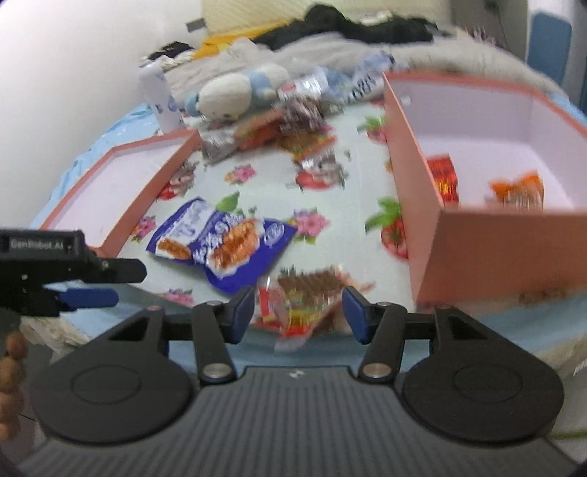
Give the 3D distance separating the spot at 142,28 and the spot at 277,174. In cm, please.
Around 211.2 cm

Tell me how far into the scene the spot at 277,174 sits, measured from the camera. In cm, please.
Around 41.3 cm

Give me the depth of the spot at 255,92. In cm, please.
Around 56.1 cm

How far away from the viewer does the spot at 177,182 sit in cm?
Around 45.6 cm

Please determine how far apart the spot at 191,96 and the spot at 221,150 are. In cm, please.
Around 24.1 cm

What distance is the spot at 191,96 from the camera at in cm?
Around 57.0 cm

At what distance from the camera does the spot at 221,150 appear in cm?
Around 46.6 cm

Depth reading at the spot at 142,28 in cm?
Around 140.4 cm

